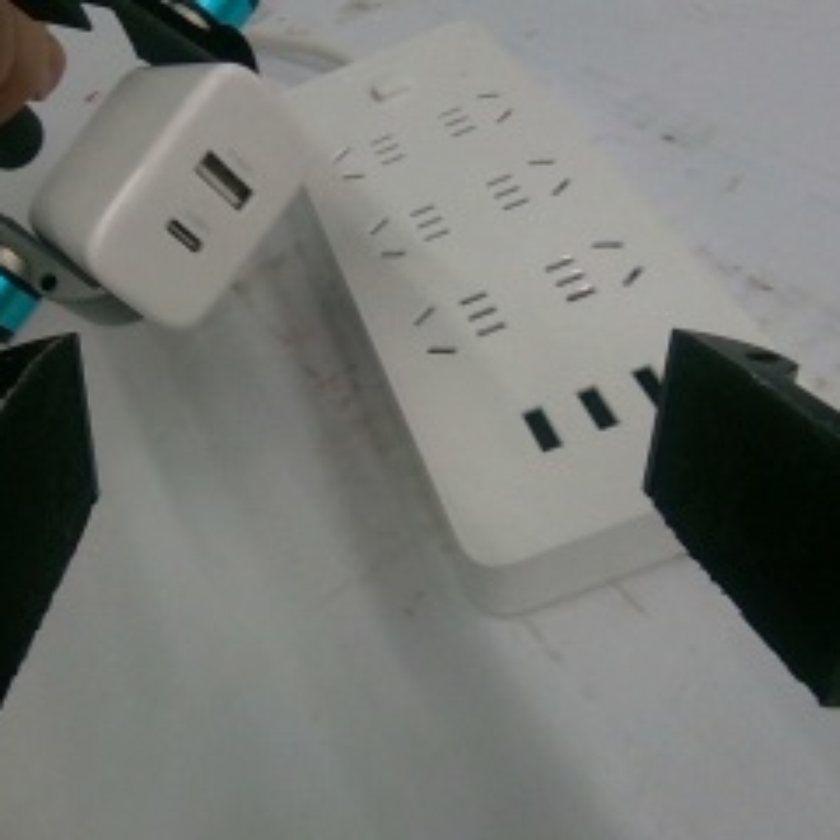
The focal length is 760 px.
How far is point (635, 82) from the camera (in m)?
0.29
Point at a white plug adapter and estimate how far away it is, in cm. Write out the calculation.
Position in the image: (169, 190)
Edge pixels: (101, 280), (255, 77)
Apparent size = √((255 − 101)² + (280 − 77)²) = 255 px
Real size ≈ 4.7 cm
Depth = focal length × real size ÷ apparent size = 760 × 4.7 ÷ 255 = 14.0 cm
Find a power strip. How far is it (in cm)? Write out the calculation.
Position in the image: (526, 281)
Edge pixels: (381, 362), (680, 242)
Apparent size = √((680 − 381)² + (362 − 242)²) = 322 px
Real size ≈ 8.6 cm
Depth = focal length × real size ÷ apparent size = 760 × 8.6 ÷ 322 = 20.3 cm
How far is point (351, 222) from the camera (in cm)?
24.3
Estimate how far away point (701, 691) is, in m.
0.17
